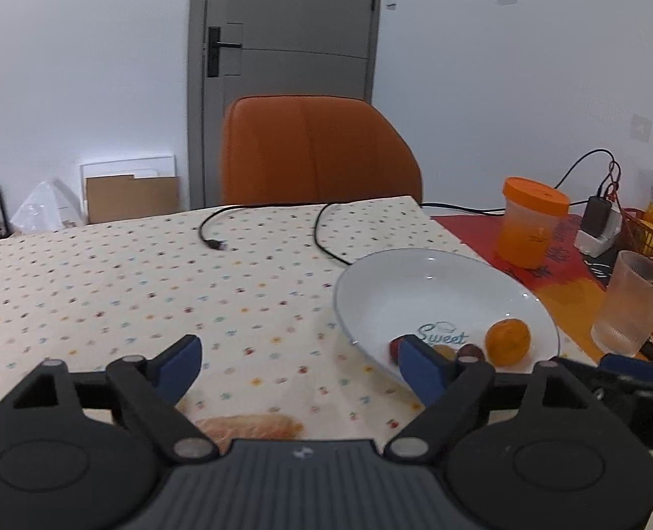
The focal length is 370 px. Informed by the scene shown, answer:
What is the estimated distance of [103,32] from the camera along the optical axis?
1153 millimetres

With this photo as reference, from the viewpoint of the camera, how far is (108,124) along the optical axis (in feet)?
4.51

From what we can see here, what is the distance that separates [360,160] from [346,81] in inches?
43.64

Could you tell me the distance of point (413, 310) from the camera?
35.7 centimetres

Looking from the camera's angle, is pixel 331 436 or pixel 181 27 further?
pixel 181 27

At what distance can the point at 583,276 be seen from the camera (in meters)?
0.48

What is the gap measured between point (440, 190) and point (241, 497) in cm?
143.2

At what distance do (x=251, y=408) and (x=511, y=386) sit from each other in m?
0.20

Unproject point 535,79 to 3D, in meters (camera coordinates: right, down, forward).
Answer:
(0.607, -0.519, 0.830)

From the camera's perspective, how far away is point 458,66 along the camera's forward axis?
44.30 inches

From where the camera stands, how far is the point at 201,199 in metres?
1.70

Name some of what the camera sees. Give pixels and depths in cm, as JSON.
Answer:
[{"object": "dotted tablecloth", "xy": [108, 278], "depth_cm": 35.7}]

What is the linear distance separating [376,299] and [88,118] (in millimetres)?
1636

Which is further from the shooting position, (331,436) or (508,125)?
(508,125)

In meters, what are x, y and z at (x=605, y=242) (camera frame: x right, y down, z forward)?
(0.529, -0.036, 0.549)

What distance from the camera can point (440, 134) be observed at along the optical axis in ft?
4.30

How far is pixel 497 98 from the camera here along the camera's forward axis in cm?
99.5

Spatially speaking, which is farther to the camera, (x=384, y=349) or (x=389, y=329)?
(x=389, y=329)
